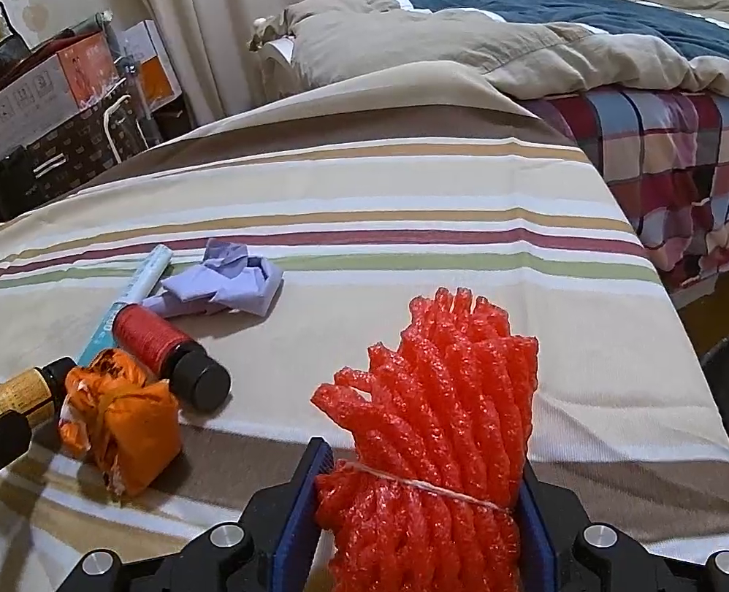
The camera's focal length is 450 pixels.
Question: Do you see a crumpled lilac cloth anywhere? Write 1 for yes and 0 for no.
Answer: 1

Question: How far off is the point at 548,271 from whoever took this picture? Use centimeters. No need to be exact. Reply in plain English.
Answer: Depth: 19 cm.

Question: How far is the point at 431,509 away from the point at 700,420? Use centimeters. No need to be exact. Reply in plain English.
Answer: I get 11 cm.

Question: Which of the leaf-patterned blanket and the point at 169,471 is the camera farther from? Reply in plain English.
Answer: I can't answer that: there isn't a leaf-patterned blanket in the photo.

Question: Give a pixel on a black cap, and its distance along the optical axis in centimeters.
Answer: 204,382, 16 cm

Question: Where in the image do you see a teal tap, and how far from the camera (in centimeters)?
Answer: I can't tell, because I don't see any teal tap.

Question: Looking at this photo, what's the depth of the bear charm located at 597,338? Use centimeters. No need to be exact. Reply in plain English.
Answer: There isn't a bear charm in this view.

